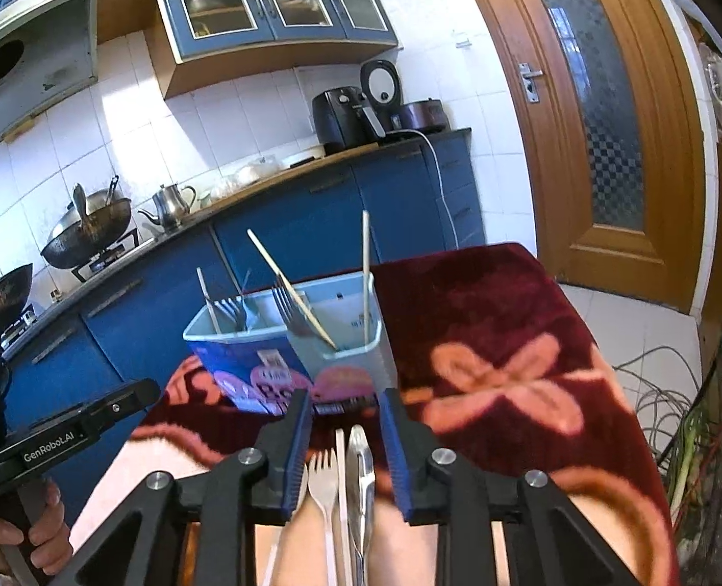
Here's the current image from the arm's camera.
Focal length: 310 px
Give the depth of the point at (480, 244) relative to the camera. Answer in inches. 59.9
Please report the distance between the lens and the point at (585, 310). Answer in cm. 110.6
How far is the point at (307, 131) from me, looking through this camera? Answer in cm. 132.7
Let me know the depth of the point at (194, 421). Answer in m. 0.315
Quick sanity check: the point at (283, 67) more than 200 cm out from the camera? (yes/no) No
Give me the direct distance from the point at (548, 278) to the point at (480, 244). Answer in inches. 48.6
